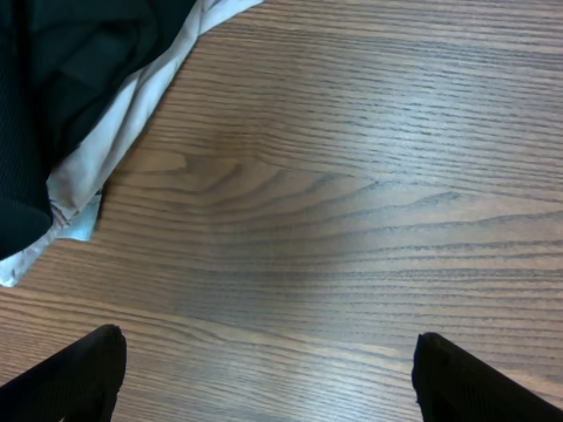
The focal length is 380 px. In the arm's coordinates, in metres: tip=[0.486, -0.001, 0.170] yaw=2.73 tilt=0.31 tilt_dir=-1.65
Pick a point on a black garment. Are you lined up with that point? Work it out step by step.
Black garment: pixel (14, 66)
Spot straight below the gripper: (296, 220)
Offset right in the picture ≈ -0.108 m
Offset up in the picture ≈ 0.080 m
Picture right, in the arm's axes = (cos(yaw), sin(yaw)) = (cos(2.73), sin(2.73)) = (-0.916, 0.400)
Picture up, in the arm's axes = (-sin(yaw), cos(yaw)) = (-0.400, -0.916)
Move = offset right · picture right + offset up · picture up = -0.108 · (-0.916, 0.400) + 0.080 · (-0.400, -0.916) = (0.067, -0.116) m
Target = tip + move = (0.486, -0.001) + (0.067, -0.116) = (0.553, -0.117) m
Length of the move = √(0.067² + (-0.116)²) = 0.134 m
Lined up (within 0.02 m)? 0.134 ≥ 0.02, so no
